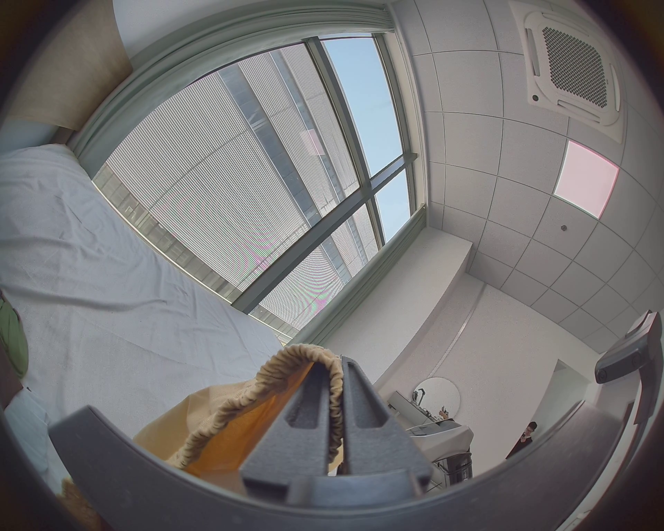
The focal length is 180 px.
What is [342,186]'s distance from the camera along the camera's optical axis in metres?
1.623

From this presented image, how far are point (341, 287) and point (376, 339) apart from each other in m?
0.729

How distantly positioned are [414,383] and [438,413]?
0.550 metres

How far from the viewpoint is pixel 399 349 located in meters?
1.784

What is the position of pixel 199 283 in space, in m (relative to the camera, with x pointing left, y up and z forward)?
(0.937, -0.128, 1.090)

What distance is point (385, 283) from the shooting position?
2.328 metres

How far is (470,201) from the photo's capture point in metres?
1.802

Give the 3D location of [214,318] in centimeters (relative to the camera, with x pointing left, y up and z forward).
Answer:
(63.8, -28.4, 84.6)

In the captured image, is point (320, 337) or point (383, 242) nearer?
point (320, 337)

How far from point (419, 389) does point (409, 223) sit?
231.4cm

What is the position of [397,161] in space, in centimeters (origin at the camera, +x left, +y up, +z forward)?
(-79.5, 126.8, 191.6)

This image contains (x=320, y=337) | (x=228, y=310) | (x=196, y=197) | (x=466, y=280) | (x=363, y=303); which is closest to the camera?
(x=196, y=197)

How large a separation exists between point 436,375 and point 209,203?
313.8 cm

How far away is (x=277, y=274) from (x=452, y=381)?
265.4 cm

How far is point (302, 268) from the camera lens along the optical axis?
1610mm

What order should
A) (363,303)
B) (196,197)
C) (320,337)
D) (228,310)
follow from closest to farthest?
(196,197), (228,310), (320,337), (363,303)

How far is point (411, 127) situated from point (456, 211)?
4.075 ft

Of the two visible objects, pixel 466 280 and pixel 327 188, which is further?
pixel 466 280

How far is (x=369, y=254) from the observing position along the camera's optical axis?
2259 millimetres

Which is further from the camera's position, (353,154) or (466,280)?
(466,280)

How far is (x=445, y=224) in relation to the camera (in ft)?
7.869

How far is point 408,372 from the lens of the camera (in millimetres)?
2195

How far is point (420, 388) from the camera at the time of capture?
6.624 ft
